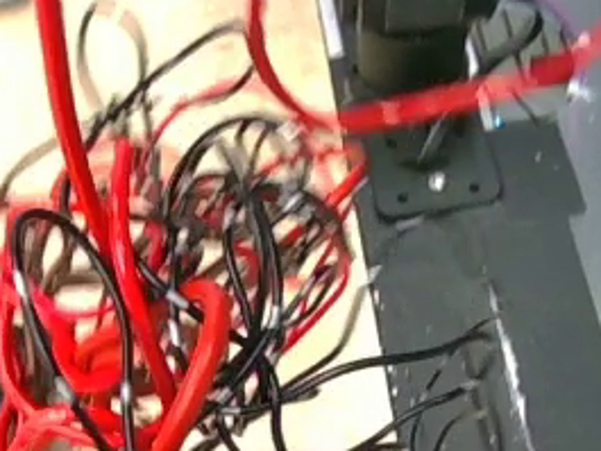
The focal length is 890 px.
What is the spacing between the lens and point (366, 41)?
0.530m

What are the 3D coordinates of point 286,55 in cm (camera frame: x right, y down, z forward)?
(-1.1, -11.0, 60.0)

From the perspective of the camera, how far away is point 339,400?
46.8 cm

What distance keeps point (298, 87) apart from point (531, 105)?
142 millimetres

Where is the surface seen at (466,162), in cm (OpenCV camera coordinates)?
(9.4, -3.5, 53.4)

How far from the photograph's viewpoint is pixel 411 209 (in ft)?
1.706

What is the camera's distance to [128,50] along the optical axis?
0.610 meters

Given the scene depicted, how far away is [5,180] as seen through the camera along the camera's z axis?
0.555 meters

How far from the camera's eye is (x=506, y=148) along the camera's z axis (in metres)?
0.541

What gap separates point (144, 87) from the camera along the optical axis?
588 mm

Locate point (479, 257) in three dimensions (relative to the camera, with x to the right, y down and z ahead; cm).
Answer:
(9.7, 1.9, 50.3)

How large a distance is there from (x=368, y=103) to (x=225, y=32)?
0.120m

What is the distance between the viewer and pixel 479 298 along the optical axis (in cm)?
49.1

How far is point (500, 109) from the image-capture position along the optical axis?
1.826 feet

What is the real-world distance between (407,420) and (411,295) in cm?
7.3
